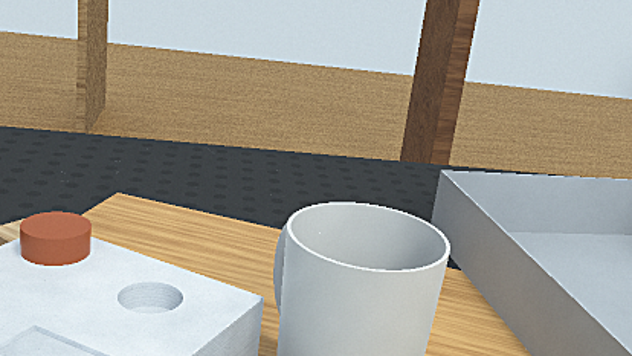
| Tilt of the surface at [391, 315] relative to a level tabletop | 88 degrees |
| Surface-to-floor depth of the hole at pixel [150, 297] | 1.5 centimetres |
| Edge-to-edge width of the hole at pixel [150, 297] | 3.3 centimetres |
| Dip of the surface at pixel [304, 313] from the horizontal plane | 88 degrees |
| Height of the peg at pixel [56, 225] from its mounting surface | 1.6 centimetres |
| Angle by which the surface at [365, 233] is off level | 88 degrees |
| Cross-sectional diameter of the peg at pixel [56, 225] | 3.6 centimetres |
